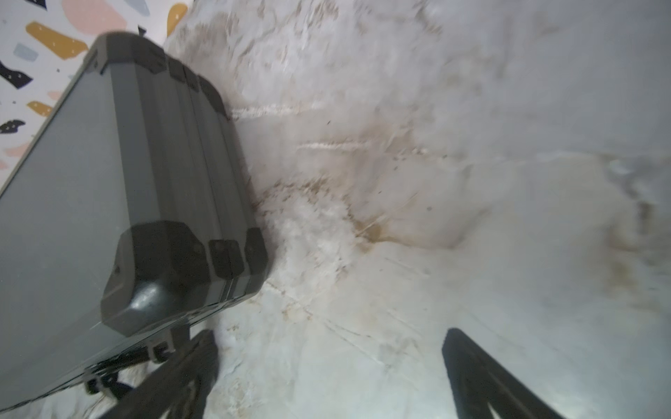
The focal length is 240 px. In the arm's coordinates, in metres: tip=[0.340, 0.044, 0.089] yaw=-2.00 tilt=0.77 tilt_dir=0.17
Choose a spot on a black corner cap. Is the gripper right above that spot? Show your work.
Black corner cap: pixel (157, 287)
Where the gripper would land: (386, 302)
Error right in the picture ≈ -0.096 m
Error up in the picture ≈ 0.014 m
Picture right, in the arm's axes = (cos(yaw), sin(yaw)) = (cos(-2.00), sin(-2.00)) = (-0.416, -0.909)
Picture up, in the arm's axes = (-sin(yaw), cos(yaw)) = (0.909, -0.416)
Move = error right · picture right + error up · picture up = -0.096 · (-0.416, -0.909) + 0.014 · (0.909, -0.416) = (0.053, 0.081) m
New position = tip + move = (0.340, 0.044) + (0.053, 0.081) = (0.393, 0.125) m
Length of the move = √(0.053² + 0.081²) = 0.097 m
Lined up (within 0.02 m)? 0.097 ≥ 0.02, so no
